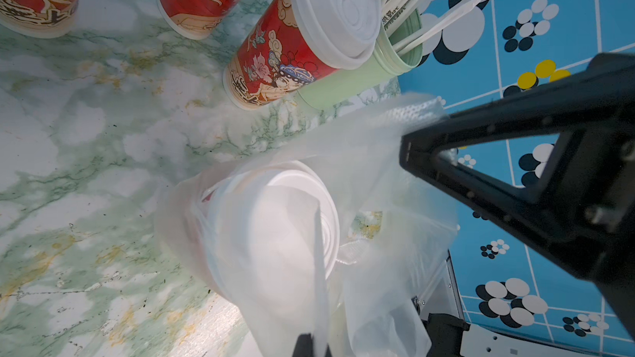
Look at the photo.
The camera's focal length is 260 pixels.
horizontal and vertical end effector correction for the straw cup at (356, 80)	7 cm to the right and 7 cm up.
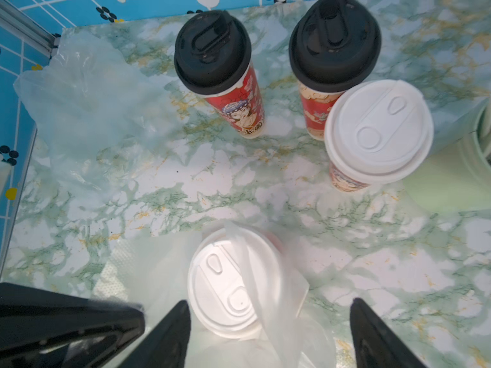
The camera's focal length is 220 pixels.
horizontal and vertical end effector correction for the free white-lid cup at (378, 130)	10 cm to the right and 5 cm up.
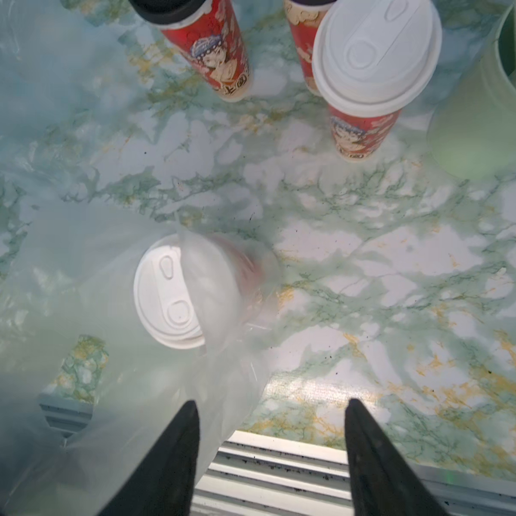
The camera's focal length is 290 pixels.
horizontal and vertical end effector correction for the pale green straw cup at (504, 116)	18 cm to the right and 8 cm up.
